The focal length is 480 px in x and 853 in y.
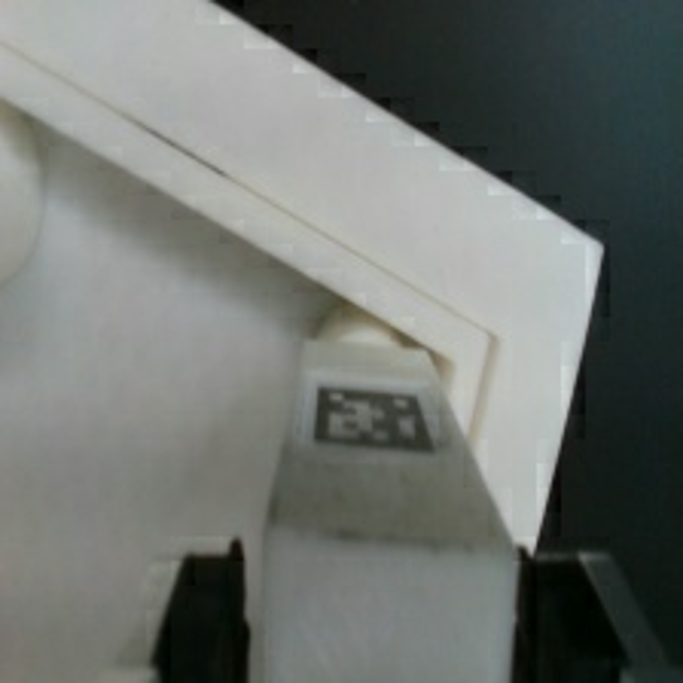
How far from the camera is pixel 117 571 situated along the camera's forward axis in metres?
0.152

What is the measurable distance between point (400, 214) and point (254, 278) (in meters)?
0.050

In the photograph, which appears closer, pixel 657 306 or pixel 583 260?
pixel 583 260

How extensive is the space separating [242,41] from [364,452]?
0.216 feet

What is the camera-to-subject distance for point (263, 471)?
0.150 meters

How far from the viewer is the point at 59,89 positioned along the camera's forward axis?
0.112 metres

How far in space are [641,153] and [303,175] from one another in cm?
10.2

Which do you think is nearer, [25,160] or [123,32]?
[123,32]

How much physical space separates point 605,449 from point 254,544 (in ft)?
0.366

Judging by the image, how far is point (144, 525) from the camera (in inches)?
5.94

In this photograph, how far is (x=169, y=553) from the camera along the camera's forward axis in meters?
0.152

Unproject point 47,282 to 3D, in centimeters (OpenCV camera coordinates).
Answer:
(-8.9, -0.9, 14.3)

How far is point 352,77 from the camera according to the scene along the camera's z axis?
0.140 meters

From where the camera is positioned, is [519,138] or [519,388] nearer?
[519,388]

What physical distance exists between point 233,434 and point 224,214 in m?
0.047

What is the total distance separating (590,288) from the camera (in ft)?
0.389

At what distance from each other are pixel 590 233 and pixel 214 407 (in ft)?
0.384

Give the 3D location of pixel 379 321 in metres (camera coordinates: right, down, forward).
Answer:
(0.009, -0.002, 0.124)

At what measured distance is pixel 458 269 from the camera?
117mm

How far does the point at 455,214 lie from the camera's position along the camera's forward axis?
0.116 meters

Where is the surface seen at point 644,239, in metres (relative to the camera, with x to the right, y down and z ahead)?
(0.090, -0.016, 0.145)
